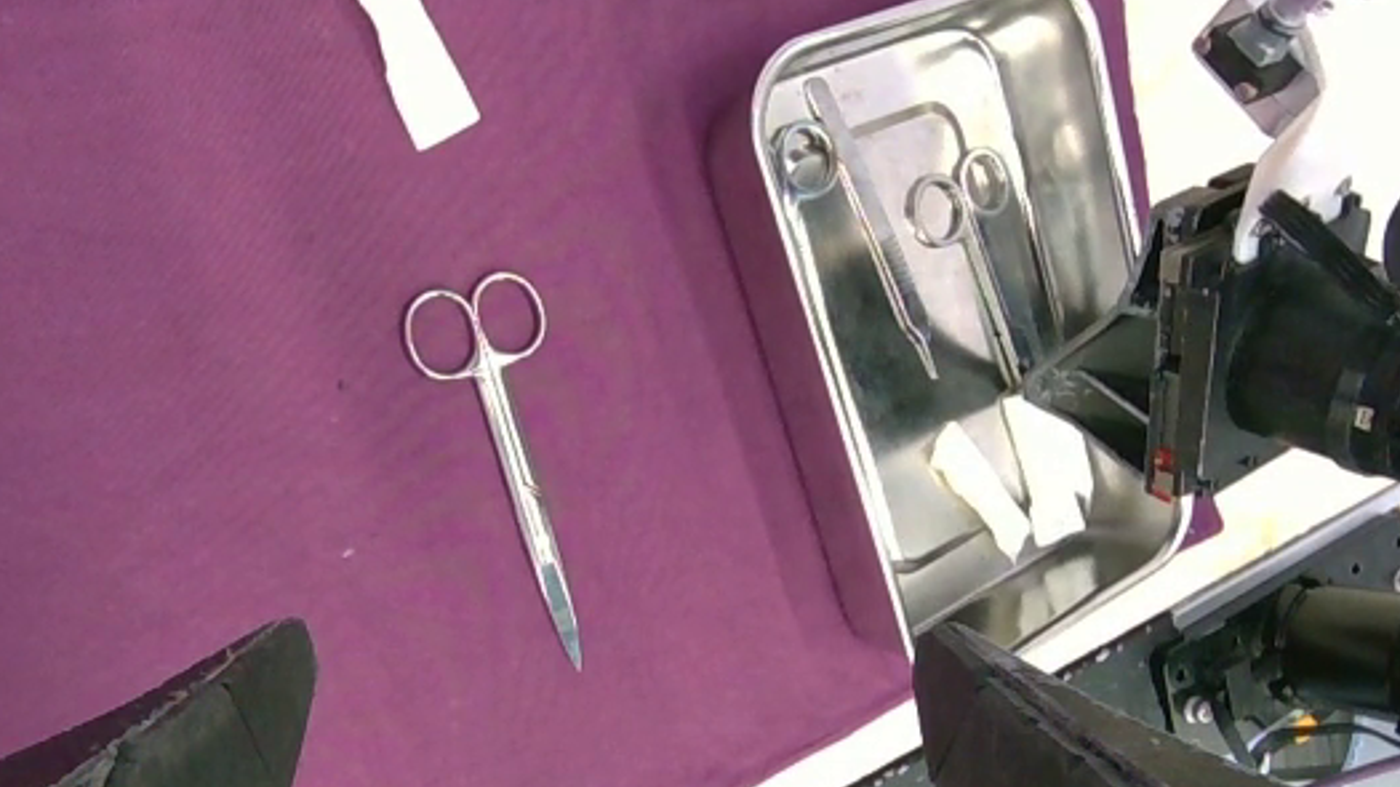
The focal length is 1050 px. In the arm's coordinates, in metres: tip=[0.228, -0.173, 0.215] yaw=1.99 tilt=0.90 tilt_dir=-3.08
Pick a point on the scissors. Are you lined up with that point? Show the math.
Scissors: pixel (484, 364)
Where the gripper would land if lowered vertically: (365, 551)
Gap right in the picture ~ 0.038 m
Gap up in the picture ~ 0.062 m
Picture right, in the arm's axes = (cos(yaw), sin(yaw)) = (cos(1.99), sin(1.99)) = (-0.407, 0.913)
Picture up, in the arm's axes = (-sin(yaw), cos(yaw)) = (-0.913, -0.407)
Move = gap right * picture right + gap up * picture up = 0.038 * (-0.407, 0.913) + 0.062 * (-0.913, -0.407) = (-0.072, 0.009) m
Target = tip + move = (0.228, -0.173) + (-0.072, 0.009) = (0.156, -0.164) m
Length of the move = sqrt((-0.072)**2 + 0.009**2) = 0.073 m
Lined up (within 0.02 m)? 0.073 >= 0.02, so no
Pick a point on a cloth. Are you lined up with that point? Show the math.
Cloth: pixel (94, 212)
Where the gripper would land if lowered vertically: (365, 551)
Gap right in the picture ~ -0.077 m
Gap up in the picture ~ 0.100 m
Picture right, in the arm's axes = (cos(yaw), sin(yaw)) = (cos(1.99), sin(1.99)) = (-0.407, 0.913)
Picture up, in the arm's axes = (-sin(yaw), cos(yaw)) = (-0.913, -0.407)
Move = gap right * picture right + gap up * picture up = -0.077 * (-0.407, 0.913) + 0.100 * (-0.913, -0.407) = (-0.060, -0.111) m
Target = tip + move = (0.228, -0.173) + (-0.060, -0.111) = (0.168, -0.284) m
Length of the move = sqrt((-0.060)**2 + (-0.111)**2) = 0.126 m
Lined up (within 0.02 m)? 0.126 >= 0.02, so no
